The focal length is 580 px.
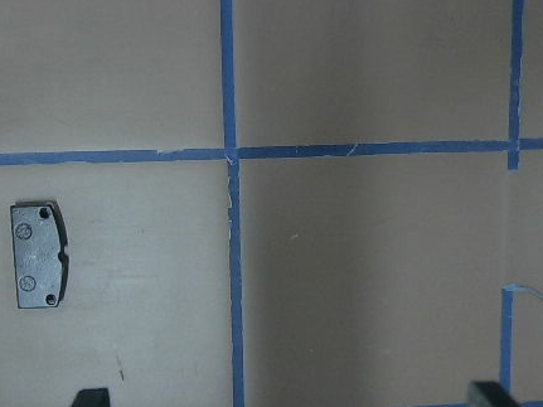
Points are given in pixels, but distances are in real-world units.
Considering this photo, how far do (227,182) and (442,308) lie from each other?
0.730ft

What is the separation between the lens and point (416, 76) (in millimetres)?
497

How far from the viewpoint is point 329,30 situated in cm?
48.5

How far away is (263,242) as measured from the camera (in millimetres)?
509

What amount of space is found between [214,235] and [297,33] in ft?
0.61

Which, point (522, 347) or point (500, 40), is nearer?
point (500, 40)

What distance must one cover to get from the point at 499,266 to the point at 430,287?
2.52 inches

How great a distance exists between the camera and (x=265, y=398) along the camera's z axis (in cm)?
53.1

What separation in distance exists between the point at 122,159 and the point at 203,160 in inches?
2.69

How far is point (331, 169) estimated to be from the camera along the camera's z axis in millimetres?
504

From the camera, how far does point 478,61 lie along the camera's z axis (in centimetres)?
49.9

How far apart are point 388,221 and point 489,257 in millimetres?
96

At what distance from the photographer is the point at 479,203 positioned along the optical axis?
0.52 m

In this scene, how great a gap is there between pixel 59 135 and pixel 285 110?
0.628ft

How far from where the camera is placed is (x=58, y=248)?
48.7 cm

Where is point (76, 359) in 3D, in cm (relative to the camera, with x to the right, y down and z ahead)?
(-17.3, 13.8, 51.2)

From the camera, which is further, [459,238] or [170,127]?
[459,238]

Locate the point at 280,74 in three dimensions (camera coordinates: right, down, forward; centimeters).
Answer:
(0.7, -10.8, 48.8)

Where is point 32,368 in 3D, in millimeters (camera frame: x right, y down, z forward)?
(-212, 146, 510)

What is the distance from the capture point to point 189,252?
50.5 centimetres
